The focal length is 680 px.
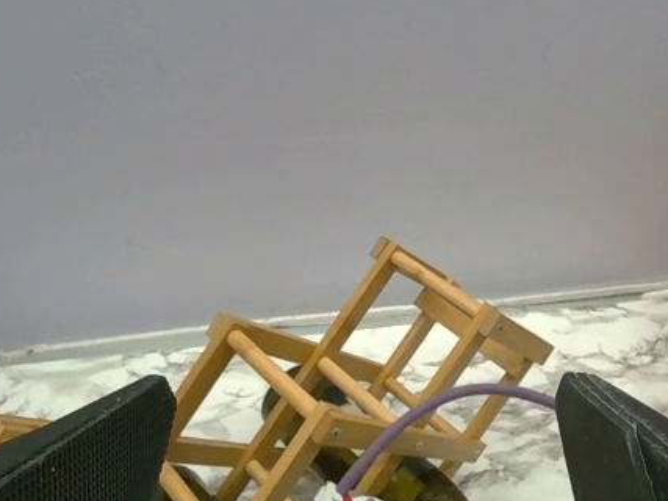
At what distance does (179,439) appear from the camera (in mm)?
500

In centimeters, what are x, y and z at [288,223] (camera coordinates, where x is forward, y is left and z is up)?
(77.6, 4.9, 2.9)

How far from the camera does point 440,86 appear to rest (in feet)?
2.311

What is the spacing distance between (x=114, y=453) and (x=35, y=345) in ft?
2.530

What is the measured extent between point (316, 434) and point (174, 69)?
1.331 feet

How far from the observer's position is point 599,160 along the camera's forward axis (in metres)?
0.784

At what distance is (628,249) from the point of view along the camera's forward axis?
2.855ft

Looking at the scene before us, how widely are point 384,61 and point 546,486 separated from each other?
446mm

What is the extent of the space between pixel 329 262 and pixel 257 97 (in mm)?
218

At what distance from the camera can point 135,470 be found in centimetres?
12.8

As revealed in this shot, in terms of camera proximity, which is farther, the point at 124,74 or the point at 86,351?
the point at 86,351

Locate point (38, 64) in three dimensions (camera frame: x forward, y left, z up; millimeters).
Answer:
(646, 263, 164)

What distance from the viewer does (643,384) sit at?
0.739 m

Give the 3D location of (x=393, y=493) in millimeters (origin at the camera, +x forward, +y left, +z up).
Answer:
(512, -47, -189)

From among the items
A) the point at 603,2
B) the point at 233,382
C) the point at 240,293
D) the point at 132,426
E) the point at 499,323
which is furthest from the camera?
the point at 240,293

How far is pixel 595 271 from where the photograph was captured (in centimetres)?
88.3

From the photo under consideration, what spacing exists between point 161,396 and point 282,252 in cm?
65.3

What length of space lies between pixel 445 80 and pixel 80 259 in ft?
1.426

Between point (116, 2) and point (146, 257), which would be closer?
point (116, 2)

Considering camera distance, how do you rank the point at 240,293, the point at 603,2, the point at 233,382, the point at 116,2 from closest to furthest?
the point at 116,2
the point at 603,2
the point at 233,382
the point at 240,293

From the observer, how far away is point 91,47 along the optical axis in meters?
0.641

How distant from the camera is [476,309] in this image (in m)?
0.490

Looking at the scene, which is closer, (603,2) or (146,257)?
(603,2)
